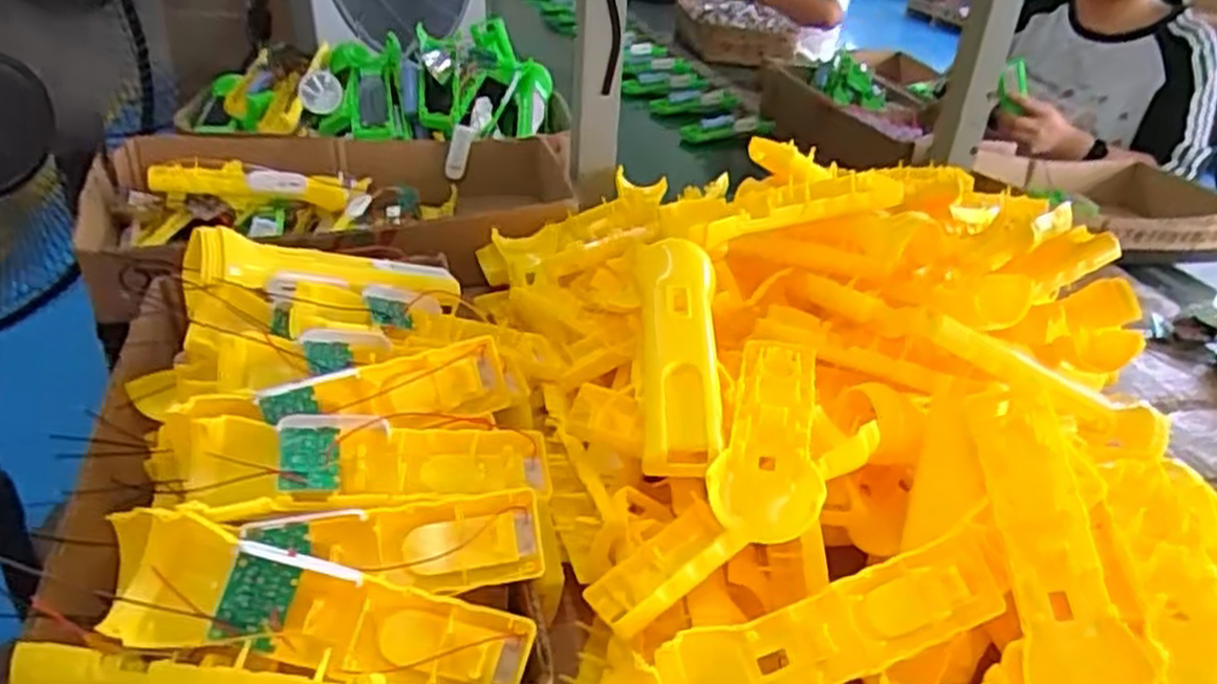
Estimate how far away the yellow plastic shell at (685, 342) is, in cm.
45.5
